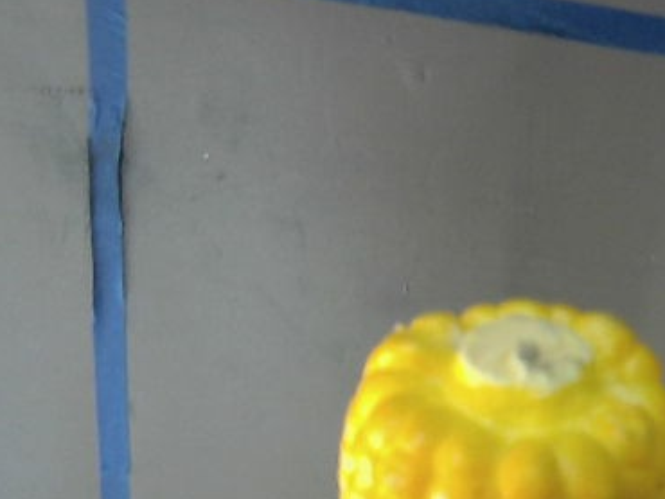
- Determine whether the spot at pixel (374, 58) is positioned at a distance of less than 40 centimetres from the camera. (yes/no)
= yes
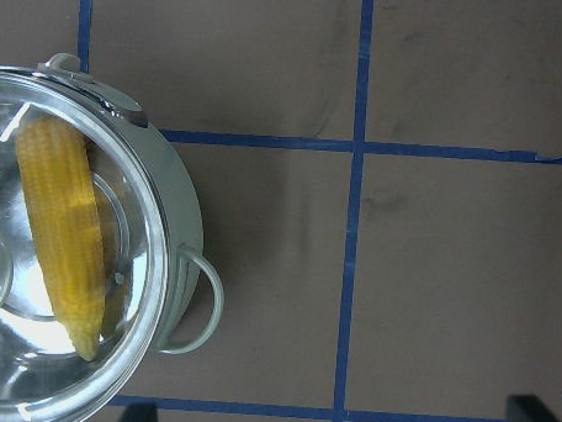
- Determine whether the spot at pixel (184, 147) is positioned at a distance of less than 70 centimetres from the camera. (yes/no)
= yes
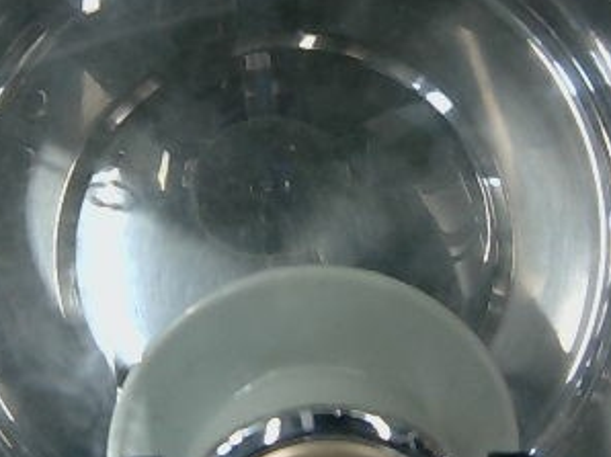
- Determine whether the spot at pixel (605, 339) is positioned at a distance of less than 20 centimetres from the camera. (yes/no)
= no
